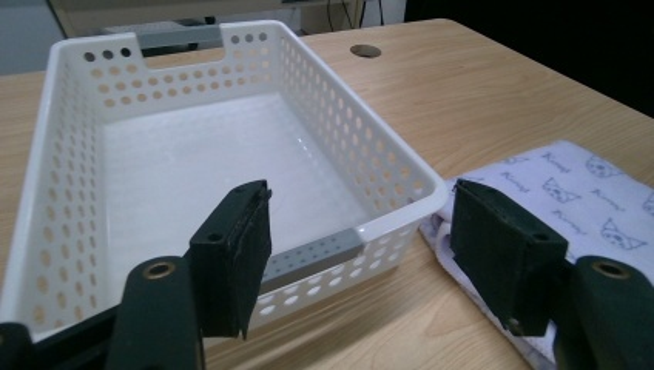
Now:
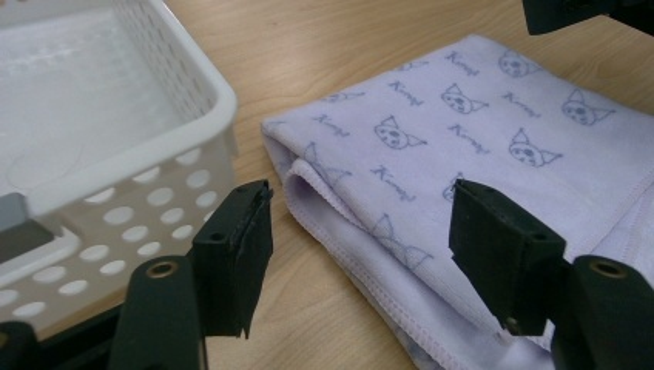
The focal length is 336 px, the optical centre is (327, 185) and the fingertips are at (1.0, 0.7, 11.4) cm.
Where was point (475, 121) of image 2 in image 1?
[572, 208]
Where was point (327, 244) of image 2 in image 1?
[469, 286]
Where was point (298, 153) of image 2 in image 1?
[446, 218]
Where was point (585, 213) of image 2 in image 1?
out of view
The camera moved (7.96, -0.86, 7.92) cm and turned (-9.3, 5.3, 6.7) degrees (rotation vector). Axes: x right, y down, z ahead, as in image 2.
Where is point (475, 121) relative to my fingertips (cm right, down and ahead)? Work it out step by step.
Same point in image 1: (572, 208)
Lens distortion: small
Corrected for the turn = (572, 208) rotated by (9.3, -5.3, -6.7) degrees = (527, 128)
Parallax in x = 527 - 475 = 52 px
Pixels from centre = 527 - 327 = 200 px
Depth = (focal length * move right - pixels from centre * move ahead) / parallax = (336 * 7.96 - 200 * 7.92) / 52 = (2674.56 - 1584) / 52 = 1090.56 / 52 = 21.0 cm
Right of the camera = (x - centre x) * depth / focal length = (475 - 327) * 21.0 / 336 = 9.2 cm
Down from the camera = (y - centre y) * depth / focal length = (121 - 185) * 21.0 / 336 = -4.0 cm
Offset = (right, down, depth) - fingertips = (9.2, -4.0, 21.0) - (1.0, 0.7, 11.4) = (8.2, -4.7, 9.6) cm
Would the fingertips close on that exact spot? no
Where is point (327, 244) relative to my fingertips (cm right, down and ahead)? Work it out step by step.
Same point in image 1: (469, 286)
Lens distortion: small
Corrected for the turn = (469, 286) rotated by (9.3, -5.3, -6.7) degrees = (437, 212)
Parallax in x = 437 - 327 = 110 px
Pixels from centre = 437 - 327 = 110 px
Depth = (focal length * move right - pixels from centre * move ahead) / parallax = (336 * 7.96 - 110 * 7.92) / 110 = (2674.56 - 871.2) / 110 = 1803.36 / 110 = 16.4 cm
Right of the camera = (x - centre x) * depth / focal length = (327 - 327) * 16.4 / 336 = 0.0 cm
Down from the camera = (y - centre y) * depth / focal length = (244 - 185) * 16.4 / 336 = 2.9 cm
Offset = (right, down, depth) - fingertips = (0.0, 2.9, 16.4) - (1.0, 0.7, 11.4) = (-1.0, 2.2, 5.0) cm
Would the fingertips close on that exact spot? no
